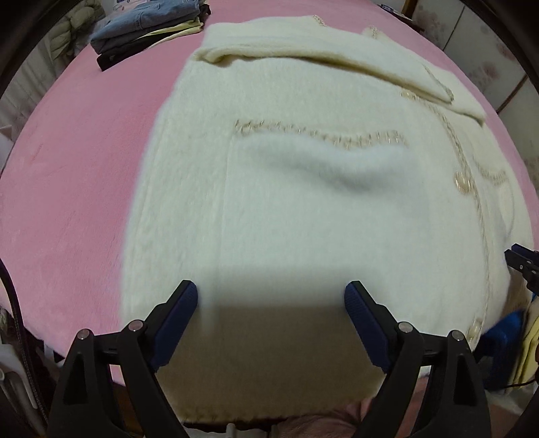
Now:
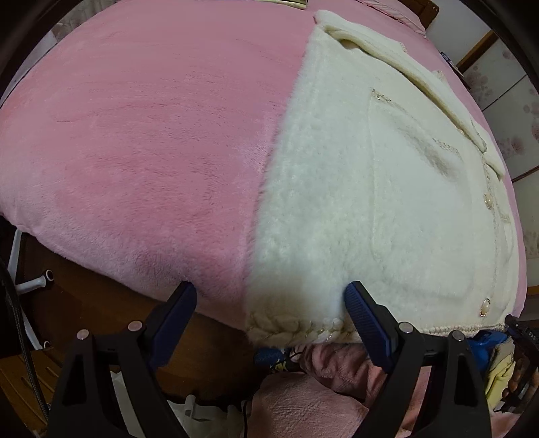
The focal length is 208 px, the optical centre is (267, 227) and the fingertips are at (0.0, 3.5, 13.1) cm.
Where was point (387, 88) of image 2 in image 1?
[261, 104]
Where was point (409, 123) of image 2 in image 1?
[289, 145]
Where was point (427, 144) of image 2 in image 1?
[321, 164]
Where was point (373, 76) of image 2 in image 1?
[242, 98]
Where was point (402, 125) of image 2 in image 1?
[275, 157]
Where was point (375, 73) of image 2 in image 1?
[247, 90]
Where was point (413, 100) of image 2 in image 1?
[309, 95]
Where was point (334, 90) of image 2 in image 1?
[174, 167]
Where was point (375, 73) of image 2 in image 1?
[247, 89]
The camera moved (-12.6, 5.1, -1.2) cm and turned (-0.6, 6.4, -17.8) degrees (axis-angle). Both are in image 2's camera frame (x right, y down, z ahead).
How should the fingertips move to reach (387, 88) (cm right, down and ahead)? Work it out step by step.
Match in image 1: (261, 104)
Lens distortion: too large to triangulate
Depth ≈ 16.4 cm
Right of the camera ≈ 13.3 cm
Down from the camera ≈ -15.5 cm
Offset = (right, down, depth) - fingertips = (13.3, -15.5, 16.4) - (0.0, 3.5, 13.1) = (13.3, -19.0, 3.3) cm
Between the fingers? no
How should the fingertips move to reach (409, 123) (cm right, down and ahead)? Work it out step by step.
Match in image 1: (289, 145)
Lens distortion: too large to triangulate
Depth ≈ 15.3 cm
Right of the camera ≈ 14.3 cm
Down from the camera ≈ -10.5 cm
Offset = (right, down, depth) - fingertips = (14.3, -10.5, 15.3) - (0.0, 3.5, 13.1) = (14.3, -14.0, 2.2) cm
Between the fingers? no
